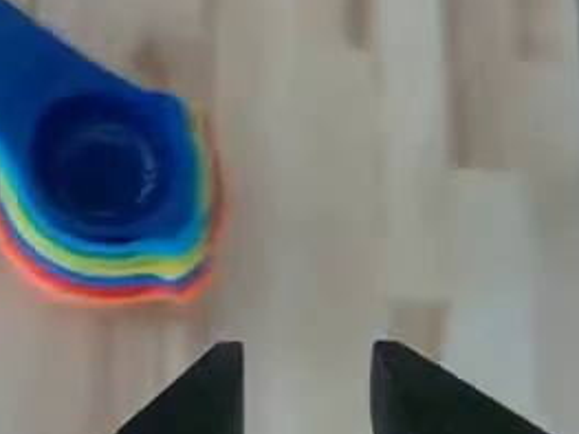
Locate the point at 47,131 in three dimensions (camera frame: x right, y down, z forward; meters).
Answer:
(-0.080, -0.028, 0.234)

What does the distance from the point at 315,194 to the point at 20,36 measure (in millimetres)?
153

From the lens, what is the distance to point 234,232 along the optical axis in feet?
1.053

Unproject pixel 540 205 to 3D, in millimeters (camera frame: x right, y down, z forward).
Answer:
(132, -5, 386)

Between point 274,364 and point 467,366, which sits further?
point 467,366

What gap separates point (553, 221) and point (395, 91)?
11.0cm

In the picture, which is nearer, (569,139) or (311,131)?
(311,131)

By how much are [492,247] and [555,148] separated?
0.075m

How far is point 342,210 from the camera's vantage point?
0.343 m

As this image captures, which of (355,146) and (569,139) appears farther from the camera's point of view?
(569,139)

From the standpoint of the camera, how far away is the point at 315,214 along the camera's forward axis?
1.107 feet

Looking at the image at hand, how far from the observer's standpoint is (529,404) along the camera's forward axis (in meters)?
0.352

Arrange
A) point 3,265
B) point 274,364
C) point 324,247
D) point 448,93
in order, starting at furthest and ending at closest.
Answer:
point 448,93 > point 324,247 > point 274,364 > point 3,265

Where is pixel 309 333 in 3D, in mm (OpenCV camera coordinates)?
(8, 53, 321)

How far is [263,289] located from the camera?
0.318m

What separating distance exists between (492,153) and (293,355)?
0.157 meters

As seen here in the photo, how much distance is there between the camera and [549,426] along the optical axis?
35.2 cm

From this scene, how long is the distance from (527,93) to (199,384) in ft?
1.173

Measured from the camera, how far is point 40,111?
23.1 centimetres

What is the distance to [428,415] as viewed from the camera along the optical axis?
8.1 centimetres

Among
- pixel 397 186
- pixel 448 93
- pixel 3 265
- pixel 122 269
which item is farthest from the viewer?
pixel 448 93

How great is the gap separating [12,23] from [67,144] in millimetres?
46

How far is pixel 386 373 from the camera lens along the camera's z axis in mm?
98
